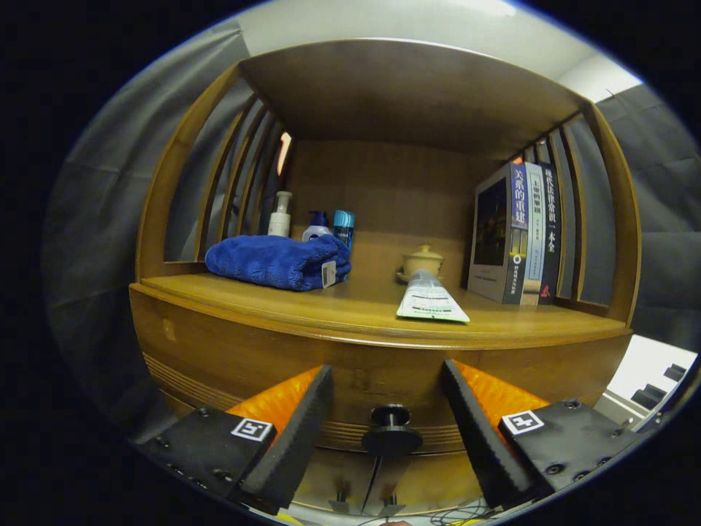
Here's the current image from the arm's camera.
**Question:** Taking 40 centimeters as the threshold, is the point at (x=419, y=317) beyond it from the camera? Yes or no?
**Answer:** no

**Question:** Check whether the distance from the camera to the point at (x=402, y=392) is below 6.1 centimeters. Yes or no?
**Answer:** no

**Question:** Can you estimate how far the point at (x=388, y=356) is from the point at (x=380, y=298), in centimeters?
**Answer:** 13.5

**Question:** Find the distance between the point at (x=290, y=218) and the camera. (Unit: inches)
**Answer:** 20.3

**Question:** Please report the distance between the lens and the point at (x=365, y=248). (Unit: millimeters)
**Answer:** 538

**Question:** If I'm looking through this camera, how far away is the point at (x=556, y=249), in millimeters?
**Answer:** 270

